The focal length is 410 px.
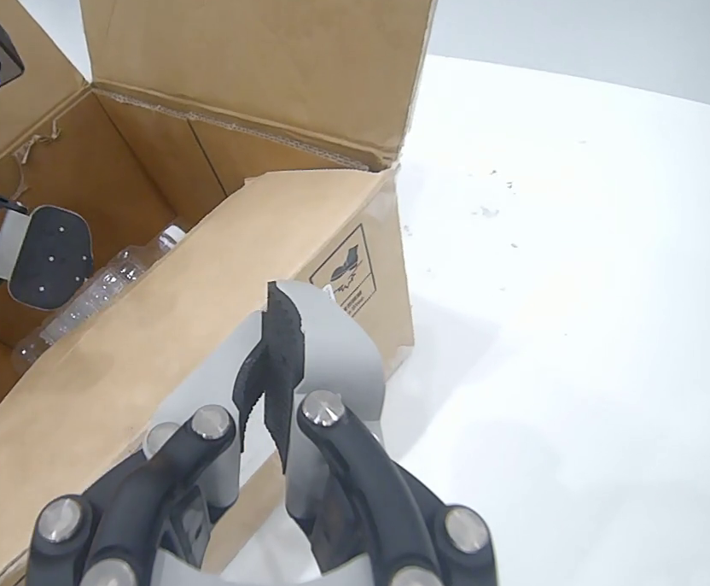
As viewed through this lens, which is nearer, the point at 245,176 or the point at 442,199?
the point at 245,176

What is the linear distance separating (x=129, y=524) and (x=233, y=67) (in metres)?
0.23

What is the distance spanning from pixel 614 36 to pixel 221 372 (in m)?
1.91

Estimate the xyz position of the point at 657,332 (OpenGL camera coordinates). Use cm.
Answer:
(18.7, -2.6, -28.6)

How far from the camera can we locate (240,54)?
0.693 ft

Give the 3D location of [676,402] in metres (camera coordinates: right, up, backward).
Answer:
(0.184, -0.064, -0.260)

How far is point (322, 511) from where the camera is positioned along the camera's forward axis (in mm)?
82

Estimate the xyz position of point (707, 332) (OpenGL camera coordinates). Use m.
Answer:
(0.214, -0.025, -0.280)

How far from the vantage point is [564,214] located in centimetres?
34.9

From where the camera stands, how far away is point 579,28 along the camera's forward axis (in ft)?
5.22

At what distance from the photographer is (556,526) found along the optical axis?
0.23 m

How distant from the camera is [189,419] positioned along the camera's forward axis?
0.08 metres

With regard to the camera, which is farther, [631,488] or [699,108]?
[699,108]

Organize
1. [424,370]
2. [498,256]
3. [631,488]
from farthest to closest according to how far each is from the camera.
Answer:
[498,256], [424,370], [631,488]

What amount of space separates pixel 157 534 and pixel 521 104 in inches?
18.50

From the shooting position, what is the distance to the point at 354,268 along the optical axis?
0.628ft

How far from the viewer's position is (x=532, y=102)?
1.409 ft

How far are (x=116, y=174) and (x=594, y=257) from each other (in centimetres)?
38.2

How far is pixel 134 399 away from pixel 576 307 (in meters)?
0.28

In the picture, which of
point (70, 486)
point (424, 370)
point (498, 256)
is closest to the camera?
point (70, 486)

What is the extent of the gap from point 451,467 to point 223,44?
27.5cm

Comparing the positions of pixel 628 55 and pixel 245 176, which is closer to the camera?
pixel 245 176

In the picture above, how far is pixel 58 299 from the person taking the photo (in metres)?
0.21
